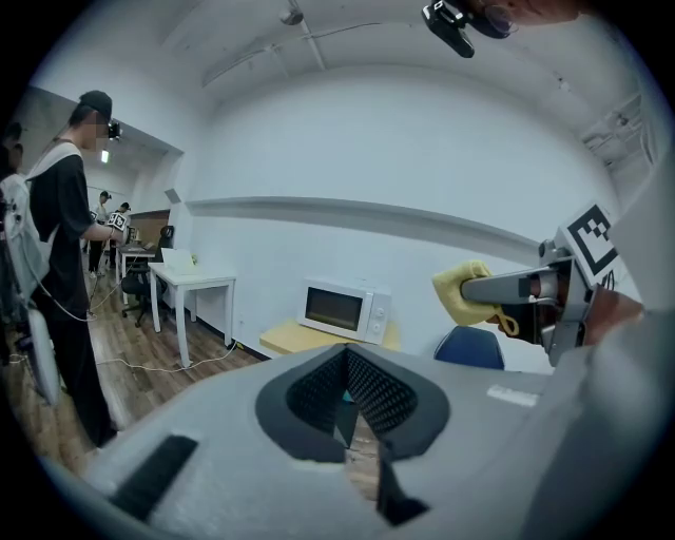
the surface at (x=300, y=314) distance from the surface at (x=255, y=179) (centimetres) = 121.5
the surface at (x=360, y=384) → the surface at (x=265, y=199) length (centimetres) = 147.3
the surface at (x=359, y=127) depth (centimetres) = 97.6
the surface at (x=269, y=148) distance from lens (centimetres) = 116.4
estimated depth of the surface at (x=300, y=314) (centimetres) = 78.2
depth of the surface at (x=351, y=244) (centimetres) = 113.4
